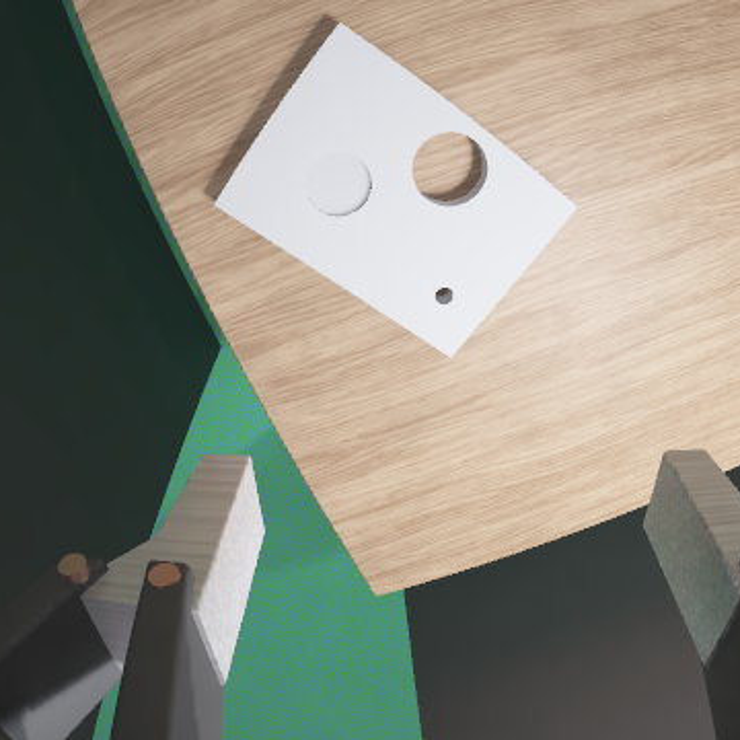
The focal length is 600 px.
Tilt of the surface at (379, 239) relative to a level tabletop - 0 deg
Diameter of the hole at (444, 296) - 0.013 m
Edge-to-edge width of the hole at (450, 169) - 0.050 m
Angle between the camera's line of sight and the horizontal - 62 deg
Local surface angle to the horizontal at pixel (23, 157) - 90 deg
